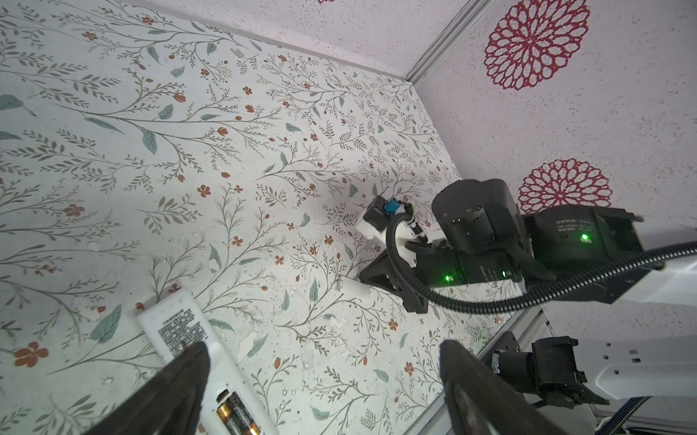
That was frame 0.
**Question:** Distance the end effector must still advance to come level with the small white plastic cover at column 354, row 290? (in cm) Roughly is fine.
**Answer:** 24 centimeters

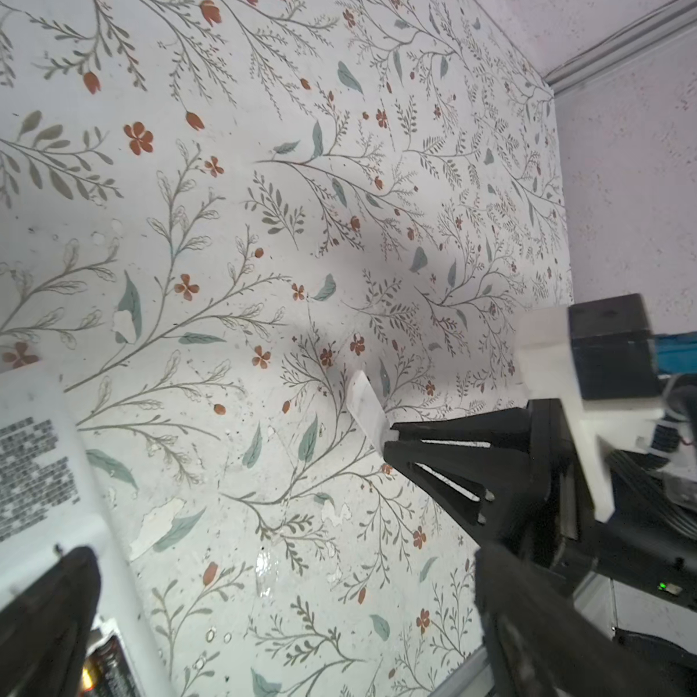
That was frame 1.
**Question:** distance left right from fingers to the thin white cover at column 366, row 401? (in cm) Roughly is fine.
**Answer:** 5 centimeters right

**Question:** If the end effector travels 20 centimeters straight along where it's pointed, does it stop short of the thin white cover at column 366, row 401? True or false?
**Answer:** false

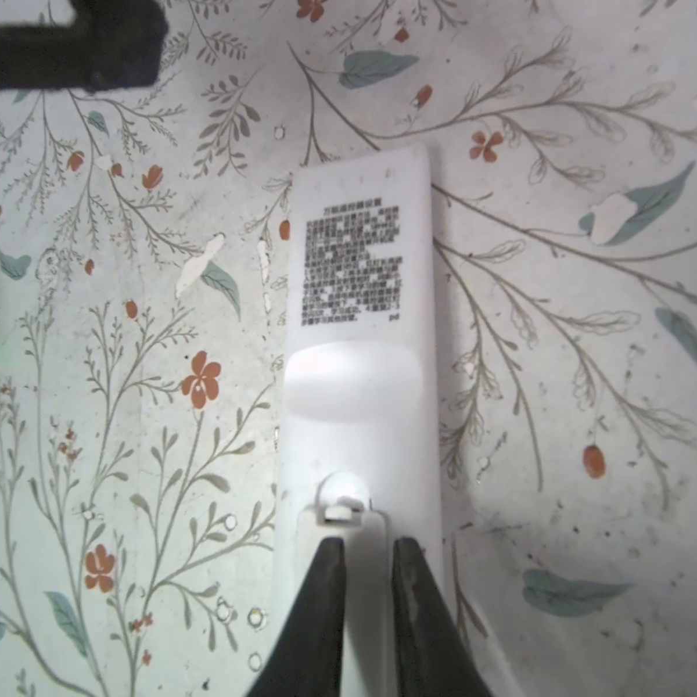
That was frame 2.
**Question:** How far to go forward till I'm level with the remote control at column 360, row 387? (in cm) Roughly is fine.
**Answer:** 3 centimeters

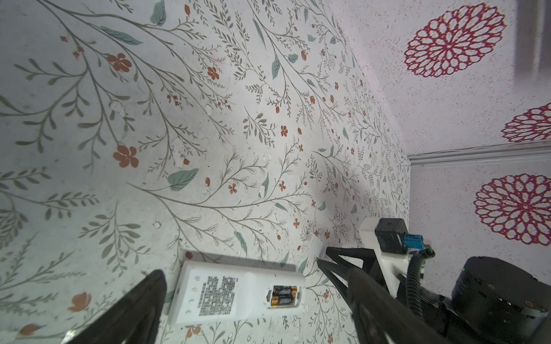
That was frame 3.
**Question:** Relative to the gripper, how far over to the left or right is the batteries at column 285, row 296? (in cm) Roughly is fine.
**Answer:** 4 centimeters right

